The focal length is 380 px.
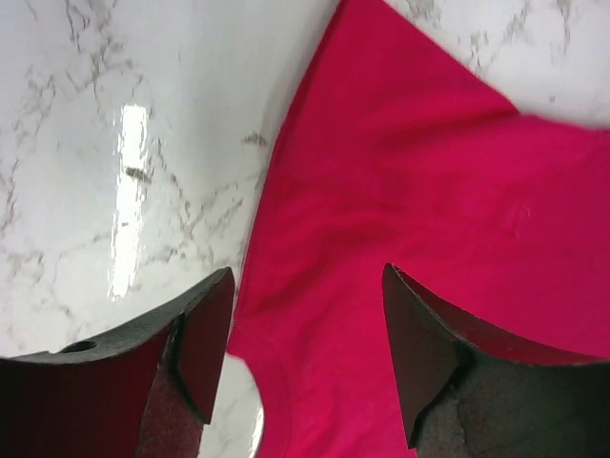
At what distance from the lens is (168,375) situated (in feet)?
0.270

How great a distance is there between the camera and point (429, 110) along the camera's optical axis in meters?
0.216

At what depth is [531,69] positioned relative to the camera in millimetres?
230

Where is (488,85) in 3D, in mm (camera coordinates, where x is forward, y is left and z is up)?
(222, -107, 87)

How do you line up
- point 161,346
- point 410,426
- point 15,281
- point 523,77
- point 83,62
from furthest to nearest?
point 523,77
point 15,281
point 83,62
point 410,426
point 161,346

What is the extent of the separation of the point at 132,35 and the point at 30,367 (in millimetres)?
176

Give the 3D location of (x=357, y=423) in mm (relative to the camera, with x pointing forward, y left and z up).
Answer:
(292, -37, -151)

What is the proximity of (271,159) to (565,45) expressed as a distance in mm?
198

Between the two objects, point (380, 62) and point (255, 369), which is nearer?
point (380, 62)

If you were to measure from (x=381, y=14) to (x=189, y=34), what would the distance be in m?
0.099

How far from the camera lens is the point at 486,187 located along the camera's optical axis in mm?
244

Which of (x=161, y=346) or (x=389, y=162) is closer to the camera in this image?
(x=161, y=346)

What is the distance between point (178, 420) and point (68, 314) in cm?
15.8

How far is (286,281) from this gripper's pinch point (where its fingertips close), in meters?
0.083

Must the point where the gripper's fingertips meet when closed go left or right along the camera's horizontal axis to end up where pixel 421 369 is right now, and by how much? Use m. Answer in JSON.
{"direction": "right", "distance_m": 0.031}

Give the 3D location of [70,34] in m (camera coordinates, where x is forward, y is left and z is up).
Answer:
(0.167, 0.108, 0.088)

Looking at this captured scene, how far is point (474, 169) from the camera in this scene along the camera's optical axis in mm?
237

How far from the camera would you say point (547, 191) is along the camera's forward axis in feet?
0.854

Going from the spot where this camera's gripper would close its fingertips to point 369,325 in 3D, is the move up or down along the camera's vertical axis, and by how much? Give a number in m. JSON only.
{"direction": "down", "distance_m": 0.047}

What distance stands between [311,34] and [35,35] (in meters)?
0.126

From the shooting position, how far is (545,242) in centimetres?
27.8

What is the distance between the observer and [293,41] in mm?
191

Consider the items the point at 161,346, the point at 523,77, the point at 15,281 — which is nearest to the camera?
the point at 161,346

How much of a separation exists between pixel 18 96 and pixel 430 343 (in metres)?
0.201

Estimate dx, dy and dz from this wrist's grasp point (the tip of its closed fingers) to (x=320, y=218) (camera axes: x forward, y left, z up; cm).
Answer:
(7.2, -0.8, 2.6)

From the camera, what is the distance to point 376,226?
232 mm

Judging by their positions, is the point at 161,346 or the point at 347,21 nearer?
the point at 161,346
